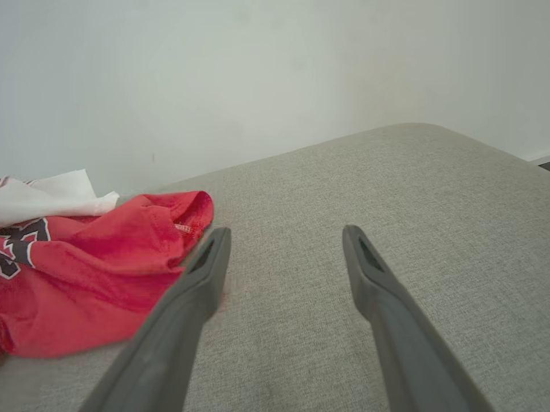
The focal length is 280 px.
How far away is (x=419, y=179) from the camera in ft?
0.942

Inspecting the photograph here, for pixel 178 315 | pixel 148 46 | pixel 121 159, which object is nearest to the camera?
pixel 178 315

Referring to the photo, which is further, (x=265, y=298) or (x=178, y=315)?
(x=265, y=298)

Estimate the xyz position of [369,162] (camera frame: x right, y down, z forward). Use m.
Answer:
(0.117, -0.053, 0.341)

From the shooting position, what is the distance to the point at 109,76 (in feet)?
1.771

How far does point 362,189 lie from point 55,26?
0.576m

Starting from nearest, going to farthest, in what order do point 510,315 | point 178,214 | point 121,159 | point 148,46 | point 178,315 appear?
point 178,315
point 510,315
point 178,214
point 148,46
point 121,159

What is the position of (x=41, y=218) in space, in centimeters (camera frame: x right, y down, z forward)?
(-22.2, 1.2, 27.9)

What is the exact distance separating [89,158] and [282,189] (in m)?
0.475

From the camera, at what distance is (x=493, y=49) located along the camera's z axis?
0.583 metres

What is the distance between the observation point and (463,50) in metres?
0.579

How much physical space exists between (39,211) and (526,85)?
3.082 ft

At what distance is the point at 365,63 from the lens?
1.883 ft

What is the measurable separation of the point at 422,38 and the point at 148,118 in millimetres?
570

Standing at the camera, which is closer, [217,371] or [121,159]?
[217,371]

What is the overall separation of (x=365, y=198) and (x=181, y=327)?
0.238m

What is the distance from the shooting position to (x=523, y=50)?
0.589 m

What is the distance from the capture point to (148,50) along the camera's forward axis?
0.529 meters

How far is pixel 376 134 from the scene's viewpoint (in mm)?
438

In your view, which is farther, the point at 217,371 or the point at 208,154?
the point at 208,154

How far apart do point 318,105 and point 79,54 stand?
1.447ft

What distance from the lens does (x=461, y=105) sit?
63.1 centimetres

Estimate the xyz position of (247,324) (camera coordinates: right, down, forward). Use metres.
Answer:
(-0.018, 0.080, 0.186)
